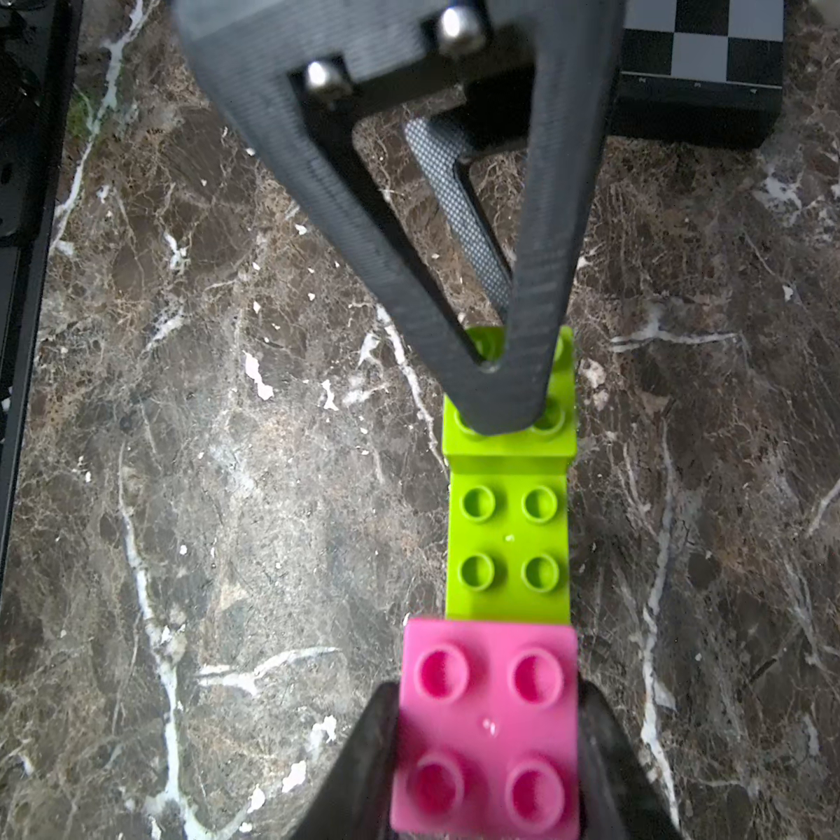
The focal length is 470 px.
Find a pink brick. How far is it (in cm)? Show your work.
Location: (484, 777)
Opposite edges: (398, 725), (576, 733)
Apparent size = sqrt((576 - 398)^2 + (733 - 725)^2) = 178 px
Physical size: about 3.0 cm
Depth = focal length * physical size / apparent size = 470 * 3.0 / 178 = 7.9 cm
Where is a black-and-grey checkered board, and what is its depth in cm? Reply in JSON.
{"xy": [685, 39], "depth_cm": 28.2}
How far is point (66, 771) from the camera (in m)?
0.230
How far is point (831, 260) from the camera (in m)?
0.276
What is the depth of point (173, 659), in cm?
24.0
